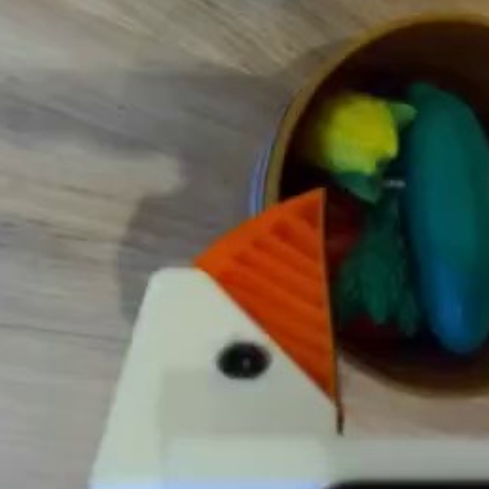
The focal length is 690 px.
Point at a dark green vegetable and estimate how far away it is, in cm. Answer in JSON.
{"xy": [453, 235], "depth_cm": 22.9}
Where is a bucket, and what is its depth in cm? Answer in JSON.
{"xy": [444, 198], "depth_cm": 23.1}
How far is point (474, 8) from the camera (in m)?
0.357
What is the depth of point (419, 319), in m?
0.248
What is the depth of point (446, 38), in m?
0.260
